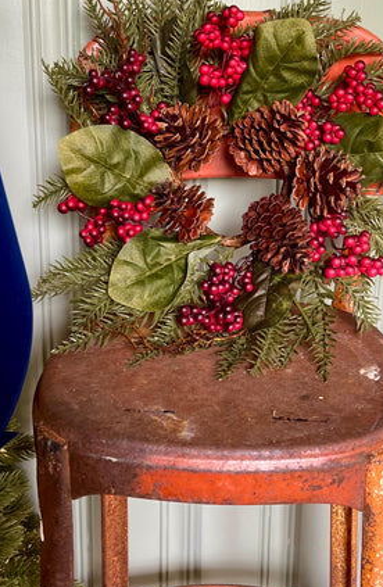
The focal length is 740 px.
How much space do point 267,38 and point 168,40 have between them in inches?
5.2

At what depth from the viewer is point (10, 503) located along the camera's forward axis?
913 mm

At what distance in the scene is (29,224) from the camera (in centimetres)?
99

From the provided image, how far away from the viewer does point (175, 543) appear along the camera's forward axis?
1161 millimetres

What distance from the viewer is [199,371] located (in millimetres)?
733

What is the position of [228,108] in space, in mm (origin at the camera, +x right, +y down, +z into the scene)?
(40, -200, 788)

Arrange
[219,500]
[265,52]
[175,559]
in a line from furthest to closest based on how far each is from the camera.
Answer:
1. [175,559]
2. [265,52]
3. [219,500]

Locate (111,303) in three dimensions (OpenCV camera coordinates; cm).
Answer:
(-8, 1, 78)

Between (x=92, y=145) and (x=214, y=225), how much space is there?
318 millimetres

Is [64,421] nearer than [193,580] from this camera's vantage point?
Yes

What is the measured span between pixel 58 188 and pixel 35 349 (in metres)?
0.30

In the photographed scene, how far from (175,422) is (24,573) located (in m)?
0.36

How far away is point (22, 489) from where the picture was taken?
94 centimetres

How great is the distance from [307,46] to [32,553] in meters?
0.67

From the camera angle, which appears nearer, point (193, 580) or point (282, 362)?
point (282, 362)

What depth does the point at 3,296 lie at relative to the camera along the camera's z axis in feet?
2.19

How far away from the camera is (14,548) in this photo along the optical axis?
850 mm

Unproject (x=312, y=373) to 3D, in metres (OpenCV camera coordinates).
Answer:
(0.12, 0.08, 0.72)

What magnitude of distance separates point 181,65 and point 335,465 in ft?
1.45

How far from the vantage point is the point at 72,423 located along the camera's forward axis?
25.4 inches

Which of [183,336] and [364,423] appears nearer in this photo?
[364,423]

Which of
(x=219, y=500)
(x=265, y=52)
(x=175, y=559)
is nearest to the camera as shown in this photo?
(x=219, y=500)

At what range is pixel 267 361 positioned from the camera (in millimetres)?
728
